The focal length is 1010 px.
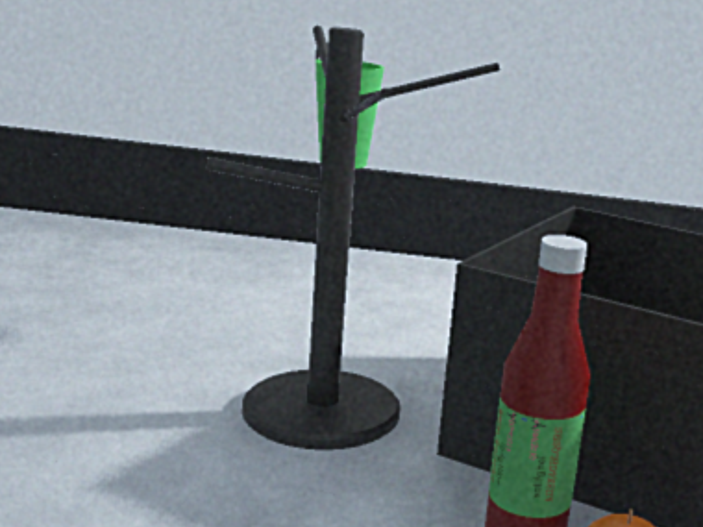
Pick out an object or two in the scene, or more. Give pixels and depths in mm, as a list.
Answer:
- bottle [541,418]: 665 mm

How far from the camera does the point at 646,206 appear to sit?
4.272ft

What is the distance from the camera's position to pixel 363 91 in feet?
3.138

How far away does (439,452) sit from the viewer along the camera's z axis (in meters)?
0.848

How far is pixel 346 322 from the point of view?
3.700 feet

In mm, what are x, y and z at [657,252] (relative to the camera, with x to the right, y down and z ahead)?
(301, -11, 964)

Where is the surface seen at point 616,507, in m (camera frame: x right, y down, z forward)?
(0.207, 0.191, 0.768)

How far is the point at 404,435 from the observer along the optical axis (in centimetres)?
88.1

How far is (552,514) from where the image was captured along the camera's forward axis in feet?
2.261

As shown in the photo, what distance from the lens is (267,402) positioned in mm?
899

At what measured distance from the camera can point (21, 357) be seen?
99.6cm
